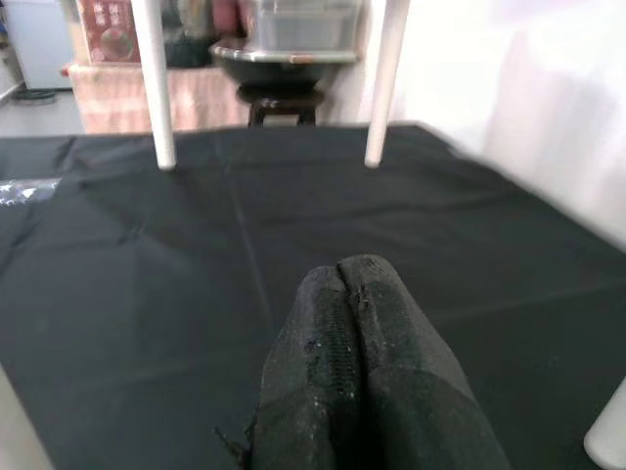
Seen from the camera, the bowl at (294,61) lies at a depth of 105 cm.
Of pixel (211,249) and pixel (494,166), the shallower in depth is pixel (211,249).
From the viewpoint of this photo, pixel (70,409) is 26 cm away.
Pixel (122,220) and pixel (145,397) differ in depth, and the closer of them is pixel (145,397).
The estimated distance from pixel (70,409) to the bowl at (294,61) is 98 cm.
